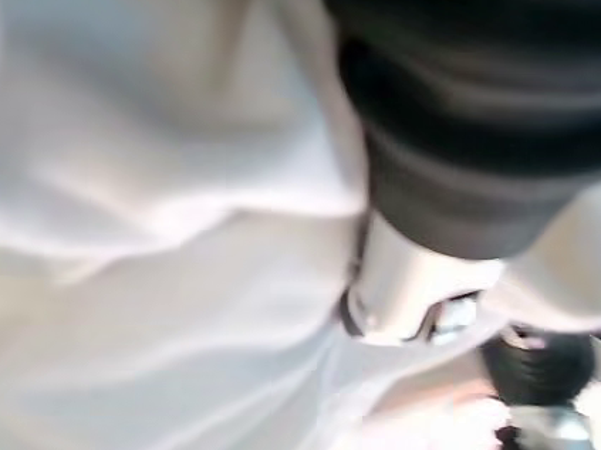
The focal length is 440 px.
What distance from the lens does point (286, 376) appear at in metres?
0.11

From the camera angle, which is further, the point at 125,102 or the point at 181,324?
the point at 181,324

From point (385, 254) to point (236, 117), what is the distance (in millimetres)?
41

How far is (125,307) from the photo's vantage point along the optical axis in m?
0.09

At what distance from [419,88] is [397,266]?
0.118 ft

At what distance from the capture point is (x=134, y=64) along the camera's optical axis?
64 millimetres

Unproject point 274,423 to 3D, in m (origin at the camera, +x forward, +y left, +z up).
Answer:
(0.121, 0.007, -0.055)

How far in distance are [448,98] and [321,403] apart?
9.3 centimetres

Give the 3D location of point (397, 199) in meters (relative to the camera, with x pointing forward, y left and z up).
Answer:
(0.078, -0.017, 0.004)

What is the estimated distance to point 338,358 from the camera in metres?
0.12

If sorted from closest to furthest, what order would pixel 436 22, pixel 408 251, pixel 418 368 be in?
pixel 436 22 → pixel 408 251 → pixel 418 368

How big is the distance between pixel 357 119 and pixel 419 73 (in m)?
0.01

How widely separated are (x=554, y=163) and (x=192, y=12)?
2.17 inches

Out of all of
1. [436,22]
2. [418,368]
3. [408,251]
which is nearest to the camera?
[436,22]

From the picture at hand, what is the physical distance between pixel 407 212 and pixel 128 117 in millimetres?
48

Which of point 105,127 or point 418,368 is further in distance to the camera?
point 418,368

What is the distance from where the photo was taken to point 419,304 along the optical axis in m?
0.09

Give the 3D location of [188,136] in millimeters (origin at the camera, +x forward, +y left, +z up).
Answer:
(67, 17, 13)

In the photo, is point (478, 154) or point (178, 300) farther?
point (178, 300)

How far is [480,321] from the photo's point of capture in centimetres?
12.1

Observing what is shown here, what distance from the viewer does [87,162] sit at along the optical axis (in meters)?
0.06

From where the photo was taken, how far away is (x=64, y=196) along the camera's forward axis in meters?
0.07

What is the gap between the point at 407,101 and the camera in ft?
0.22
